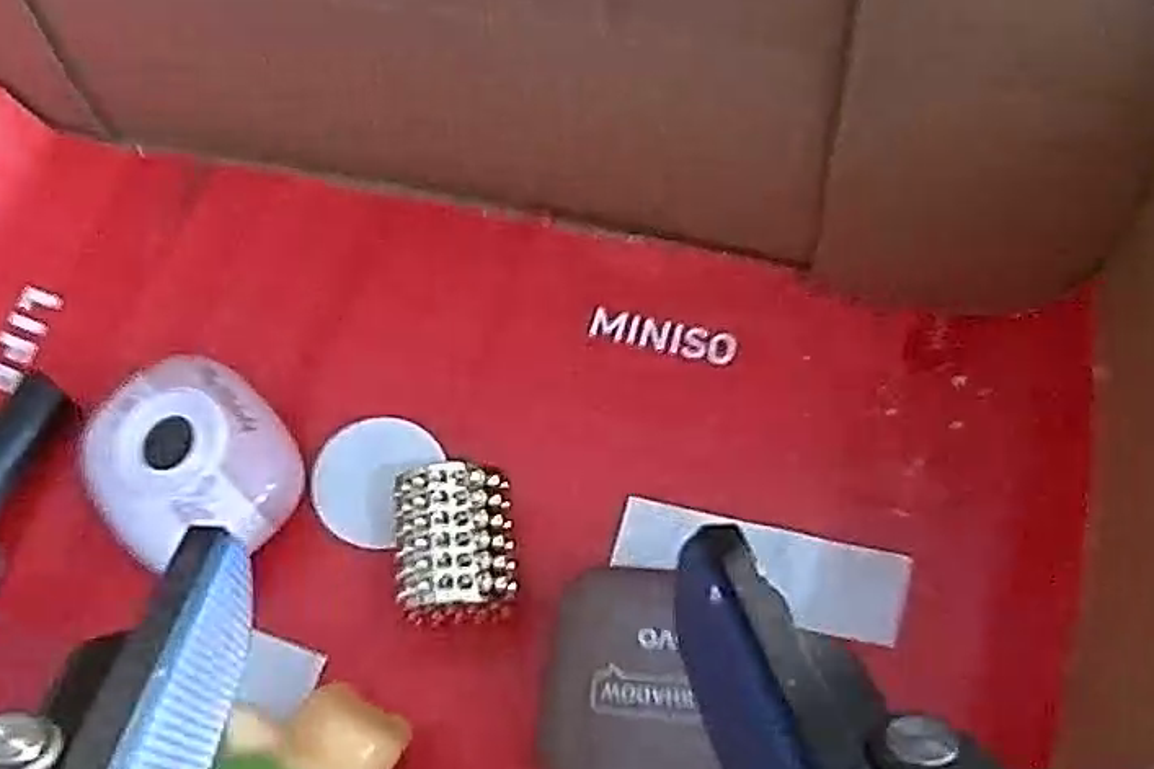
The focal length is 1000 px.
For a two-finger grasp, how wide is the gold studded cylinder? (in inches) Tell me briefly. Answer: Somewhere near 0.9 inches.
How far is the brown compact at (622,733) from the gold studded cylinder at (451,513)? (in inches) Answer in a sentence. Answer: It's about 2.2 inches.
